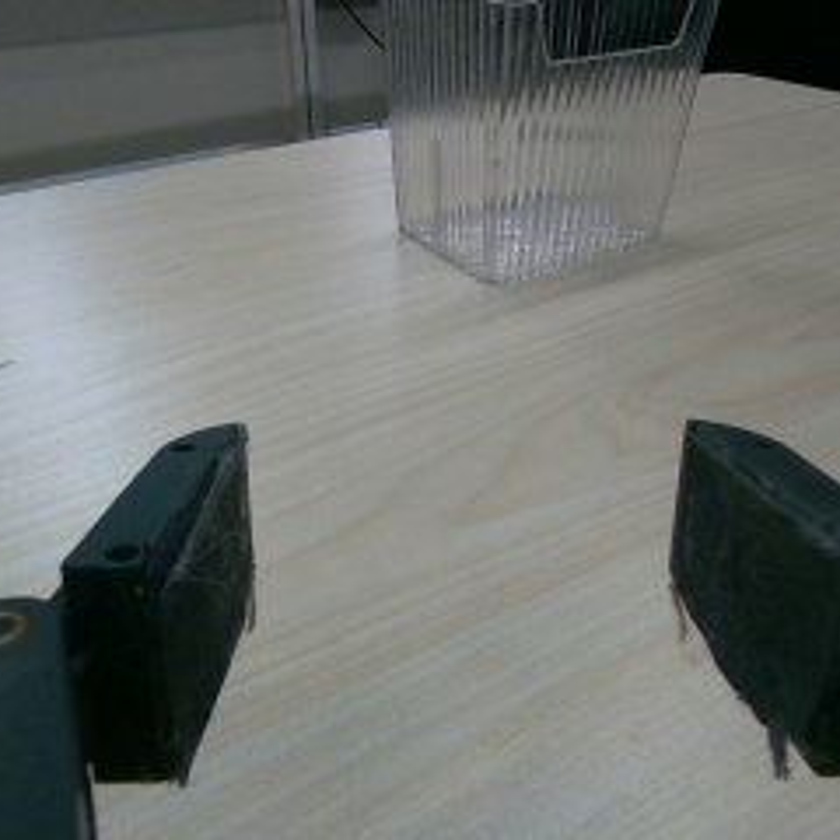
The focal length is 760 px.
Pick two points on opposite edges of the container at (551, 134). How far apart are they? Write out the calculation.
Physical span ≈ 12.0 cm
Edges: (393, 141), (680, 141)
Apparent span = 680 − 393 = 287 px
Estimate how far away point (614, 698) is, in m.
0.155
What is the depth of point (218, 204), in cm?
39.5
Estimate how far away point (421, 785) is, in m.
0.140
